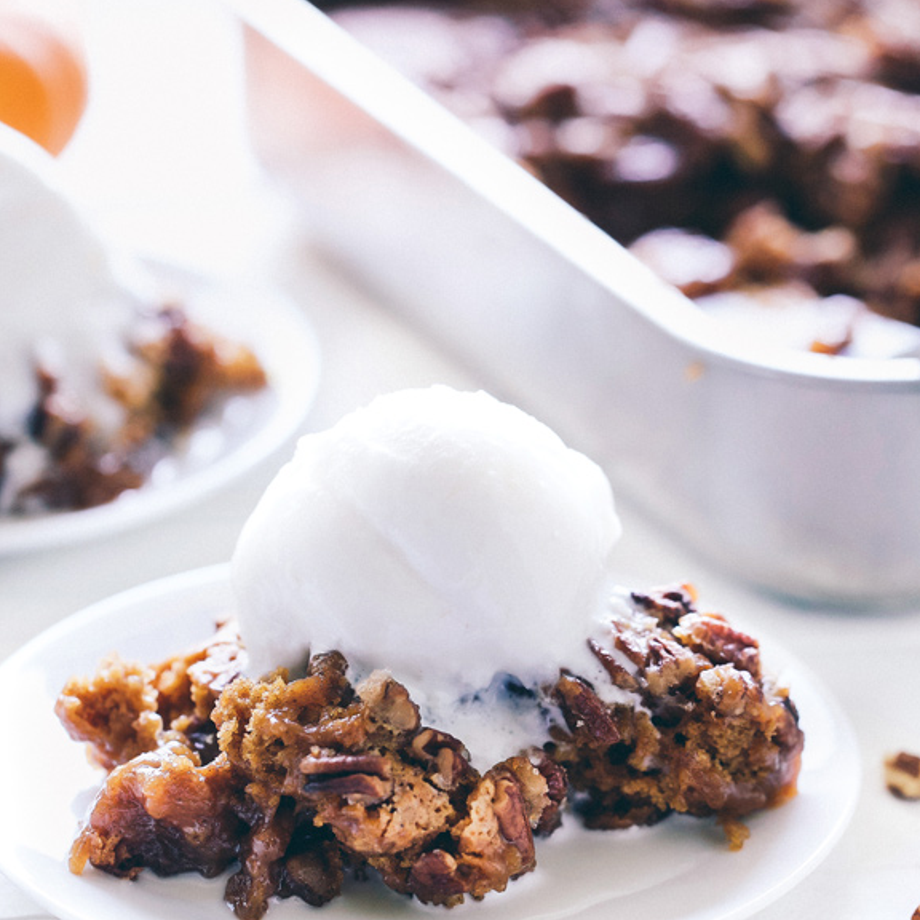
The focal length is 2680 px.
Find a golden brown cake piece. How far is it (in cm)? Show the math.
Position in the image: (416, 777)
Endpoints: (104, 789), (794, 725)
Size in the image = √((794 - 104)² + (789 - 725)²) = 693 px
True size ≈ 11.0 cm
Distance = focal length × true size / size in the image = 2680 × 11.0 / 693 = 42.5 cm
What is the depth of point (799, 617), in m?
0.527
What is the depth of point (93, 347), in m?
0.561
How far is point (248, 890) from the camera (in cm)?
41.9
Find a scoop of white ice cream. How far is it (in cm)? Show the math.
Position in the image: (428, 550)
Endpoints: (232, 569), (617, 526)
Size in the image = √((617 - 232)² + (569 - 526)²) = 387 px
True size ≈ 6.2 cm
Distance = focal length × true size / size in the image = 2680 × 6.2 / 387 = 42.9 cm
